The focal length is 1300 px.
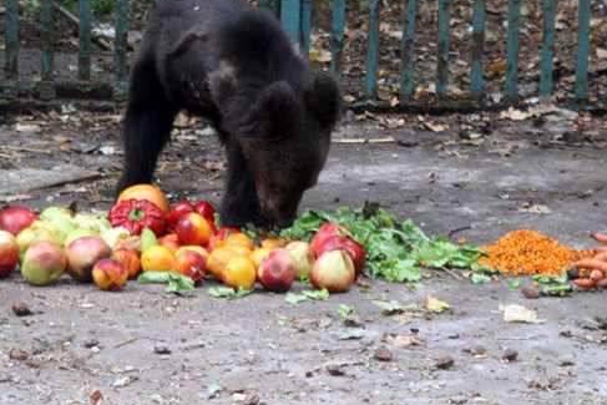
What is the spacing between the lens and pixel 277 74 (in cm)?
686

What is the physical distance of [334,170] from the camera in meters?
8.93

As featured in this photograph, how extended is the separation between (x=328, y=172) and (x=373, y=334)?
10.9 ft

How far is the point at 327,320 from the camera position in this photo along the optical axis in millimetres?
5762

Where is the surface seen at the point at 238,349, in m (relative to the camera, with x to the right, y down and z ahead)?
(-0.27, 0.60, 5.35)

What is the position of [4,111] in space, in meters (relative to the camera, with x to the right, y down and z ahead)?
(-2.44, -0.74, 10.65)

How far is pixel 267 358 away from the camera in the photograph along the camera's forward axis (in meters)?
5.26

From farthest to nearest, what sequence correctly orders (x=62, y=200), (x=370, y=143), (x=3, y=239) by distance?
(x=370, y=143) → (x=62, y=200) → (x=3, y=239)

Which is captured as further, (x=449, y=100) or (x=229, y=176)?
(x=449, y=100)

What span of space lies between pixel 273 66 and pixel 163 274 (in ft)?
4.42

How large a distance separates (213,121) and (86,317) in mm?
2123

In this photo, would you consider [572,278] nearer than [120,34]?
Yes

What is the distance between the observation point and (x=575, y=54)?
12.3 metres

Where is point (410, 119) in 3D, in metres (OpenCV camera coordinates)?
(0.88, -0.68, 10.65)

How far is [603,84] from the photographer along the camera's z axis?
11560 mm

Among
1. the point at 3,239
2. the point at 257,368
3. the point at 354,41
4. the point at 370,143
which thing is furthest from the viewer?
the point at 354,41

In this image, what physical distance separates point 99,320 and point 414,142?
4.60 m

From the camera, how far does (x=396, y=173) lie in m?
8.83

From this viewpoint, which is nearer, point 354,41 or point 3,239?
point 3,239

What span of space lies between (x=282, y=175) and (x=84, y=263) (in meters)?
1.20

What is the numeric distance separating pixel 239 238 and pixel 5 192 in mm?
2155

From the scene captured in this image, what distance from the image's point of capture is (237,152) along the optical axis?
7.09 m

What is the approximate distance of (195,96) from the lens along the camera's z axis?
7.31 metres
